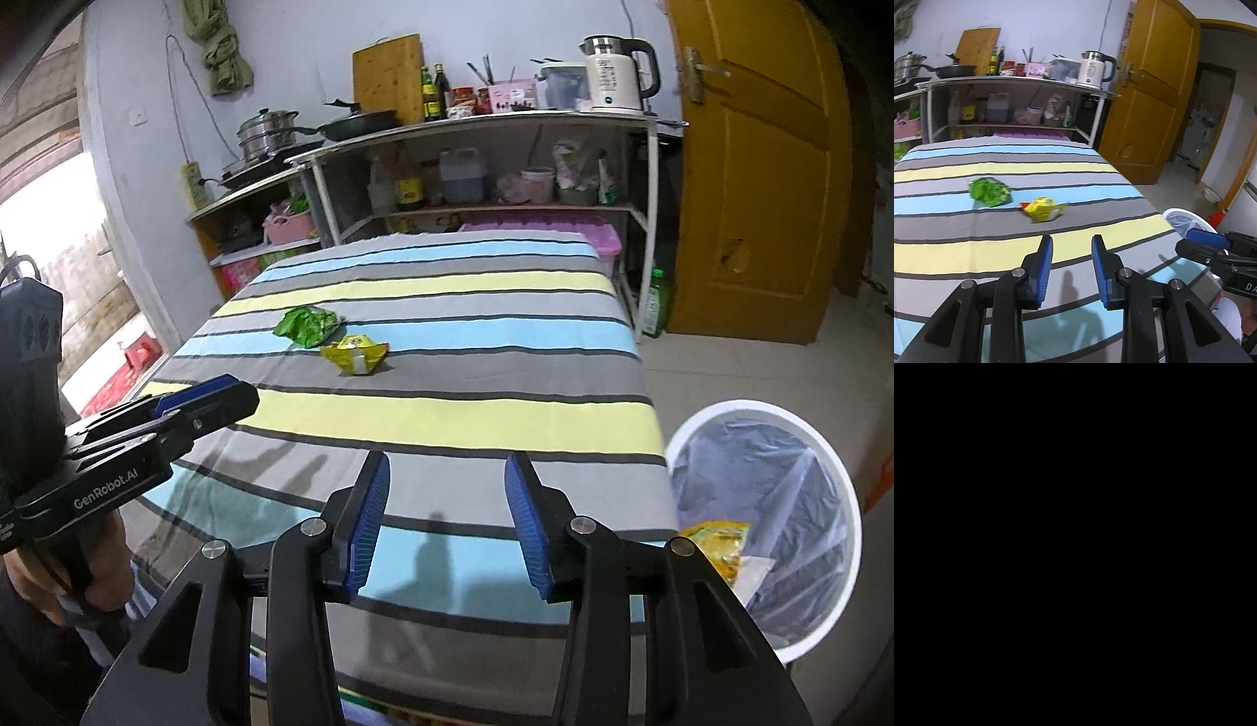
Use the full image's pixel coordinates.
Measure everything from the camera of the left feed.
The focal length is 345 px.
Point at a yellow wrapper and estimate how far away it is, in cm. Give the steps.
Position in the image: (357, 353)
Endpoints: (353, 335), (353, 376)
Span in pixels = 376 - 335 = 41 px
Real span ≈ 3.4 cm
Distance = focal length * real span / span in pixels = 345 * 3.4 / 41 = 28.6 cm
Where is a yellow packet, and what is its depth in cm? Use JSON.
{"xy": [718, 540], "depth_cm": 23.0}
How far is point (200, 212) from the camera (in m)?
1.039
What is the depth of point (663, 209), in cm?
88.3
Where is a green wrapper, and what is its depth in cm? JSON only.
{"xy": [306, 324], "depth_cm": 33.3}
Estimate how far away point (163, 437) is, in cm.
10.5
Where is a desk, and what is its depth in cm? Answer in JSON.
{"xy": [447, 414], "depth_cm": 23.7}
